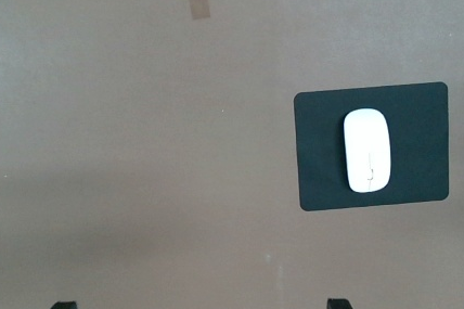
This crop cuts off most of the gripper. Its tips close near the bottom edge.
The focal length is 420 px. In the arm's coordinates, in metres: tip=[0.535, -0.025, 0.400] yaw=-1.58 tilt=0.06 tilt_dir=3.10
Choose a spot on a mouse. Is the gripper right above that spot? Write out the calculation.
Mouse: pixel (365, 130)
Spot straight below the gripper: (224, 151)
Error right in the image ≈ 0.187 m
Error up in the image ≈ 0.025 m
Image right, in the arm's axes = (cos(yaw), sin(yaw)) = (cos(-1.58), sin(-1.58)) = (-0.009, -1.000)
Image up, in the arm's axes = (-sin(yaw), cos(yaw)) = (1.000, -0.009)
Move = error right × image right + error up × image up = 0.187 × (-0.009, -1.000) + 0.025 × (1.000, -0.009) = (0.023, -0.187) m
Goal = tip + move = (0.535, -0.025) + (0.023, -0.187) = (0.558, -0.212) m
Distance to move = √(0.023² + (-0.187)²) = 0.188 m
Lined up (within 0.02 m)? 0.188 ≥ 0.02, so no
